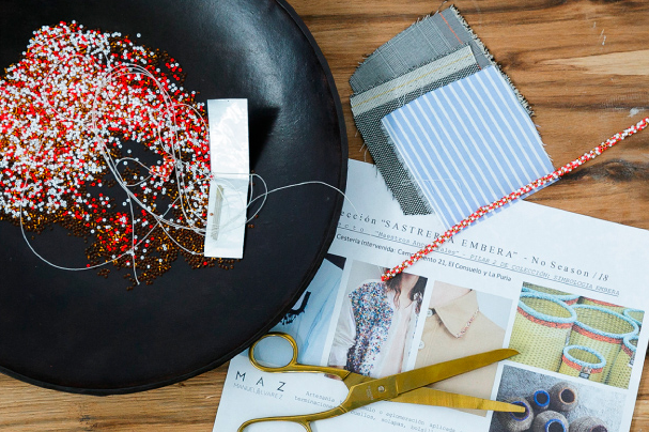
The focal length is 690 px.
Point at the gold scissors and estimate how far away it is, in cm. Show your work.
Position in the image: (380, 390)
Endpoints: (238, 427), (516, 352)
Size in pixels = √((516 − 238)² + (427 − 352)²) = 288 px
Physical size ≈ 20.2 cm
Depth = focal length × physical size / size in pixels = 690 × 20.2 / 288 = 48.4 cm
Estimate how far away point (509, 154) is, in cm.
49.5
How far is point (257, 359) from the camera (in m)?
0.505
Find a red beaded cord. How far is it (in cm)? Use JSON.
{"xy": [514, 197], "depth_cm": 49.3}
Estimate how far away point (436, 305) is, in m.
0.504
